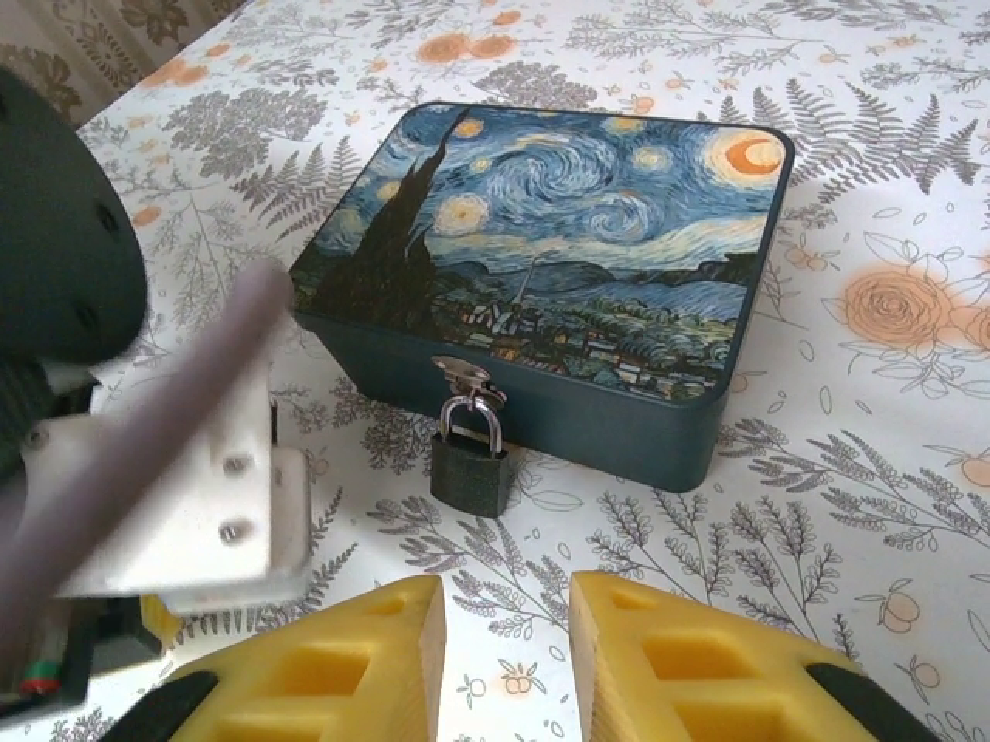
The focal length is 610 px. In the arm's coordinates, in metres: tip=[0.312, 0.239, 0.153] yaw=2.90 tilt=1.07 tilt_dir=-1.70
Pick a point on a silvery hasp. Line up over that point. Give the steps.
Silvery hasp: pixel (464, 376)
Going straight down, the gripper lands at: (593, 706)
Gap right in the image ≈ -0.029 m
Gap up in the image ≈ 0.099 m
Image right, in the arm's axes = (cos(yaw), sin(yaw)) = (cos(2.90), sin(2.90)) = (-0.971, 0.239)
Image up, in the arm's axes = (-sin(yaw), cos(yaw)) = (-0.239, -0.971)
Move = gap right × image right + gap up × image up = -0.029 × (-0.971, 0.239) + 0.099 × (-0.239, -0.971) = (0.004, -0.103) m
Goal = tip + move = (0.312, 0.239) + (0.004, -0.103) = (0.316, 0.136) m
Distance to move = √(0.004² + (-0.103)²) = 0.103 m
Already lined up (within 0.02 m)? 0.103 ≥ 0.02, so no
